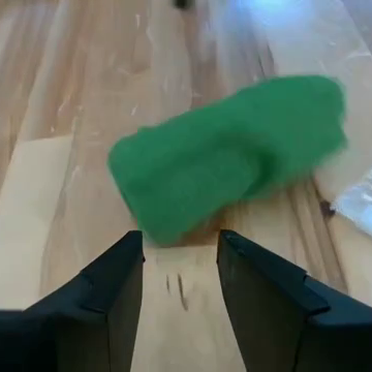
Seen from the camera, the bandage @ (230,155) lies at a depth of 5.7 inches.
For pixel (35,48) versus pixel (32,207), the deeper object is pixel (35,48).
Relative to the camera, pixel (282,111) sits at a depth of 5.9 inches.
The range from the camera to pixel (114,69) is 9.2 inches.
